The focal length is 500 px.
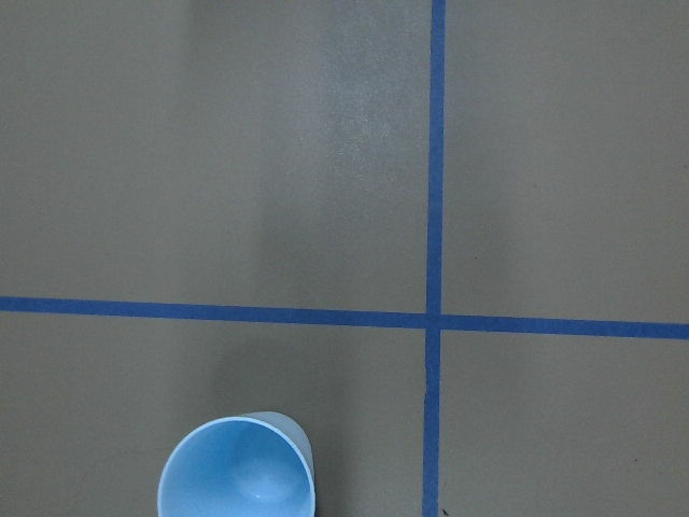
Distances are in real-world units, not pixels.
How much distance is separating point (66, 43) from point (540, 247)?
375mm

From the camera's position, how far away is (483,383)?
1.063 feet

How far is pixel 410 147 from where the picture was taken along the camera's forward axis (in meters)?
0.347

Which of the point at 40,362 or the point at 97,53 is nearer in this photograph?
the point at 40,362

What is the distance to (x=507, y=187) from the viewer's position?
34.0cm

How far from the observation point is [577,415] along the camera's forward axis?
12.56 inches

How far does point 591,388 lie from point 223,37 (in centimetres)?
35.3

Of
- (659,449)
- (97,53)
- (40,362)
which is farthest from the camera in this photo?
(97,53)

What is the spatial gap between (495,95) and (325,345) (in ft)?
0.690

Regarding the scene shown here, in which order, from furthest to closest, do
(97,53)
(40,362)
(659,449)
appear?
1. (97,53)
2. (40,362)
3. (659,449)

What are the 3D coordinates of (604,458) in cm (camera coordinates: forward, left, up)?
(31.5, -16.5, -12.8)

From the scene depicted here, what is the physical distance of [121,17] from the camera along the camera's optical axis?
37.1 centimetres

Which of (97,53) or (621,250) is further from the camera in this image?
(97,53)

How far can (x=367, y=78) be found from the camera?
13.98 inches

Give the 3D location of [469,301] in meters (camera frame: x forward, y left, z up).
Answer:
(0.332, -0.084, -0.030)

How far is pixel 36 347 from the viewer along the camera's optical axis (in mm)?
339

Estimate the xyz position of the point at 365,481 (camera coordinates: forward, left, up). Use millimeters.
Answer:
(319, -13, -145)

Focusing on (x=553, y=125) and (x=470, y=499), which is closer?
(x=470, y=499)

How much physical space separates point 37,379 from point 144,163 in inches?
6.51

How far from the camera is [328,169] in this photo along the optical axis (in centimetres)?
34.7

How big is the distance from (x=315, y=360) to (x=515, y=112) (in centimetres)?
21.9

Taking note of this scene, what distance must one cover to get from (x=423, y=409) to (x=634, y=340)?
0.476ft

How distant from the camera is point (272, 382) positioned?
0.330m
